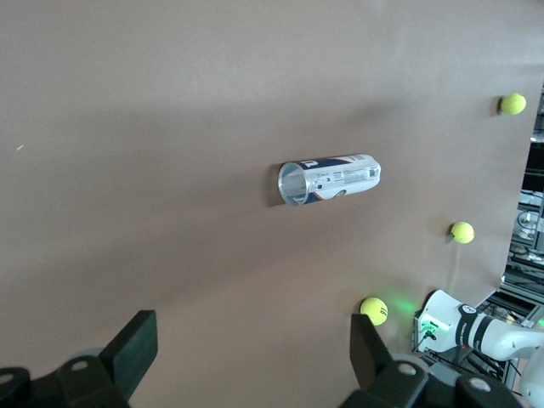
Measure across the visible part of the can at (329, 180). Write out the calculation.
Actual size ≈ 7.2 cm
Edge pixels: (326, 158), (332, 197)
Size in the image = √((332 - 326)² + (197 - 158)²) = 39 px
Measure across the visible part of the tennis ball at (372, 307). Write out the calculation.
Actual size ≈ 6.6 cm
Edge pixels: (365, 300), (384, 320)
Size in the image = √((384 - 365)² + (320 - 300)²) = 28 px
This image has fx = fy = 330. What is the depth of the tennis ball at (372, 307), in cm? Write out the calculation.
Distance = focal length × actual size / size in the image = 330 × 6.6 / 28 = 77.8 cm
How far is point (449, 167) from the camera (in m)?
0.974
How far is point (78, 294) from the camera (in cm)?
43.0
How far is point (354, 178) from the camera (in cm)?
60.9
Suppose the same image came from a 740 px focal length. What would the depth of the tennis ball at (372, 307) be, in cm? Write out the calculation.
Distance = focal length × actual size / size in the image = 740 × 6.6 / 28 = 174.4 cm
